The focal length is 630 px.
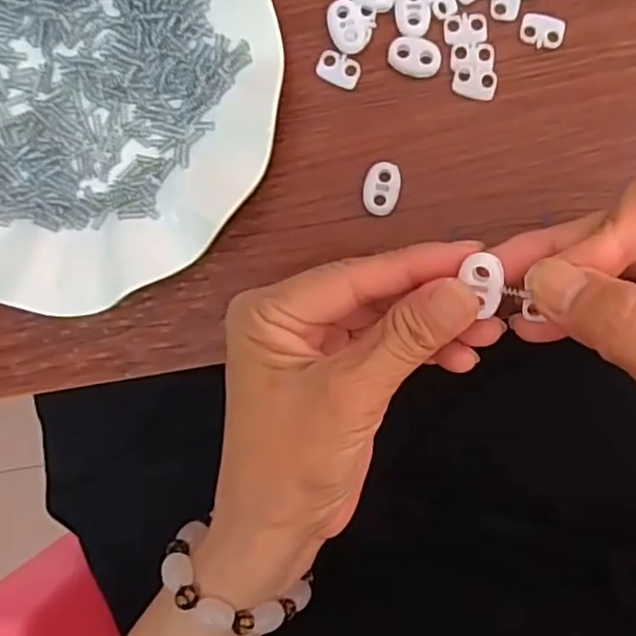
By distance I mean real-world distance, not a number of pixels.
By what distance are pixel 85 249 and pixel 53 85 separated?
7.5cm

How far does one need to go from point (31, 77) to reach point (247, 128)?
0.103 metres

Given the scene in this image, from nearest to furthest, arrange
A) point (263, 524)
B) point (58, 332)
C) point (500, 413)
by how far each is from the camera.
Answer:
point (263, 524), point (58, 332), point (500, 413)

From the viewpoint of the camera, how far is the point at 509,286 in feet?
0.681

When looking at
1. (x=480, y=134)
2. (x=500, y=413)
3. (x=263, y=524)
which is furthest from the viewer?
(x=500, y=413)

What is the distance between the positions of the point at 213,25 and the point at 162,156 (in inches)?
2.30

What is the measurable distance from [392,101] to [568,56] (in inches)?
3.13

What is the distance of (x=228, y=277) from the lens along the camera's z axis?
29.4cm

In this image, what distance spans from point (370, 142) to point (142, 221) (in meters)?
0.104

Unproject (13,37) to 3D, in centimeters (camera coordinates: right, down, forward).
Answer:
(-13.0, -12.2, 29.9)

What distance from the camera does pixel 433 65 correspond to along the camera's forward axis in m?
0.274

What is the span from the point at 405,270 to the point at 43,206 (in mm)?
171

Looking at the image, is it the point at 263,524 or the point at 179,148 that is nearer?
the point at 263,524

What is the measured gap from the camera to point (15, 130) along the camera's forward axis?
11.69 inches

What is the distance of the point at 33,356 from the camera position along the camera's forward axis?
30.6 cm

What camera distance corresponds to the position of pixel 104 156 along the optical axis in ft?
0.961

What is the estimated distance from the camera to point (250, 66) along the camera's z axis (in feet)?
0.892

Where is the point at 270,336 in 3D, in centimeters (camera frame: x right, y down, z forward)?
(-1.5, 0.7, 21.9)

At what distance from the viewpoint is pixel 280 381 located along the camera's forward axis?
0.214 meters

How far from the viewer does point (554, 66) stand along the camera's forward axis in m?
0.269

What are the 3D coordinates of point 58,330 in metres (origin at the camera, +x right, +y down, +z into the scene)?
(-0.115, 0.006, 0.303)

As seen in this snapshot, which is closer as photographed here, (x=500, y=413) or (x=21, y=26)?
(x=21, y=26)

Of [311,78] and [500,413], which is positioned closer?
[311,78]
